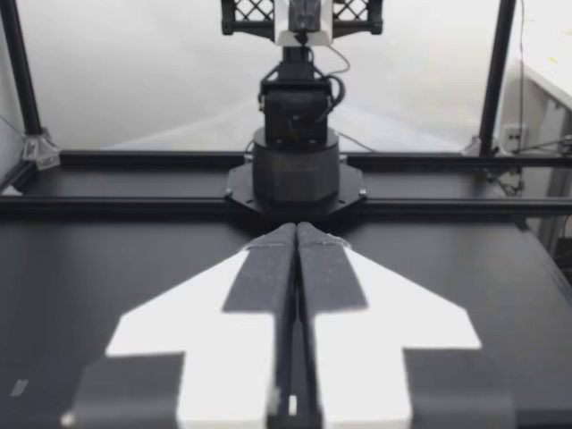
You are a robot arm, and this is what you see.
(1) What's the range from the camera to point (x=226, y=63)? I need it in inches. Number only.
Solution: 40
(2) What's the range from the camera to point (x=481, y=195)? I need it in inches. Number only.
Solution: 33
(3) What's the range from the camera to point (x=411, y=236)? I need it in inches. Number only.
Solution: 29
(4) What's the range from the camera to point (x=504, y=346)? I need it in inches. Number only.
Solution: 22
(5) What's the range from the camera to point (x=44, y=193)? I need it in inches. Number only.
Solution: 34
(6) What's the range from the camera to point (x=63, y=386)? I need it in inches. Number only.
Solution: 20
